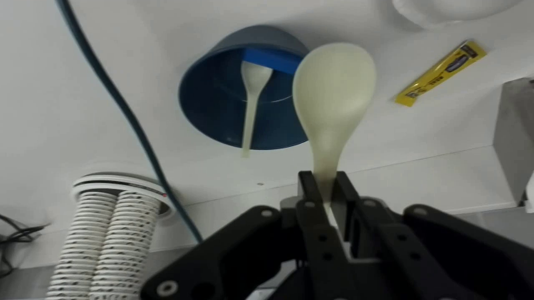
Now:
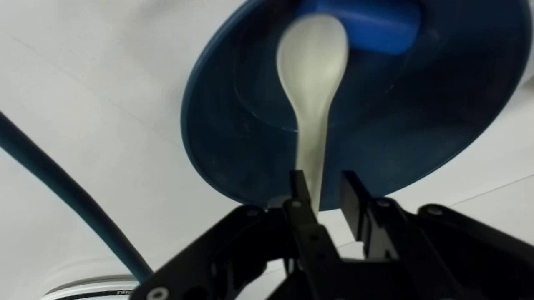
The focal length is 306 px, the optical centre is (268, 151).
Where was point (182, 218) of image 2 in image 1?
[172, 139]
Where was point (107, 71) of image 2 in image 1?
[139, 51]
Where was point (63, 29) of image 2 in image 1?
[120, 29]
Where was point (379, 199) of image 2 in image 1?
on the gripper
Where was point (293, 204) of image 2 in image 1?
on the gripper
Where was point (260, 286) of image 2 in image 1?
[223, 201]
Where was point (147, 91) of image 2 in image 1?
[158, 63]
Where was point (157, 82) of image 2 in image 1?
[164, 60]
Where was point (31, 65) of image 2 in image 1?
[101, 42]
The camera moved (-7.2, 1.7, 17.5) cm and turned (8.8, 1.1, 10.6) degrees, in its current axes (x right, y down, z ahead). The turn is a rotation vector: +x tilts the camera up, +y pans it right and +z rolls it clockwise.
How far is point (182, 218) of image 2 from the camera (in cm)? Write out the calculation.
Match in image 1: (172, 139)
Lens distortion: small
Corrected for the turn = (172, 139) rotated by (-8.8, -1.1, -10.6) degrees = (168, 205)
Shift in x = 168 - 182 = -14 px
Pixels from centre = 168 - 268 = -100 px
Depth = (focal length * move right - pixels from centre * move ahead) / shift = (306 * (-7.2) - (-100) * 17.5) / (-14) = (-2203.2 - (-1750)) / (-14) = -453.2 / (-14) = 32.4 cm
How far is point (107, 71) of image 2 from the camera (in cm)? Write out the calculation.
Match in image 1: (139, 51)
Lens distortion: small
Corrected for the turn = (139, 51) rotated by (-8.8, -1.1, -10.6) degrees = (125, 125)
Shift in y = 125 - 71 = 54 px
Pixels from centre = 125 - 151 = -26 px
Depth = (focal length * move down - pixels from centre * move ahead) / shift = (306 * 1.7 - (-26) * 17.5) / 54 = (520.2 - (-455)) / 54 = 975.2 / 54 = 18.1 cm
